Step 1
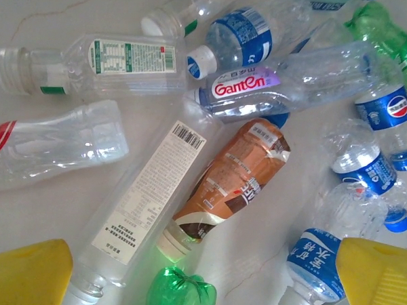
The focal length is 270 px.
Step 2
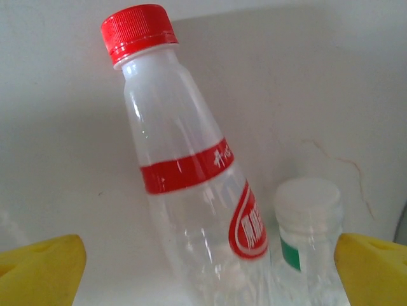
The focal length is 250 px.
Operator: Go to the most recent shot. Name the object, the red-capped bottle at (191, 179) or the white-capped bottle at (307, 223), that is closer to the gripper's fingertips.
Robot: the red-capped bottle
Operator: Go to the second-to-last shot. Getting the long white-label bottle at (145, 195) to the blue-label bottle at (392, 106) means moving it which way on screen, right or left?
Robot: right
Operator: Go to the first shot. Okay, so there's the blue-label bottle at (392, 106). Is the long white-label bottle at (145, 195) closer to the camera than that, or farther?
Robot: closer
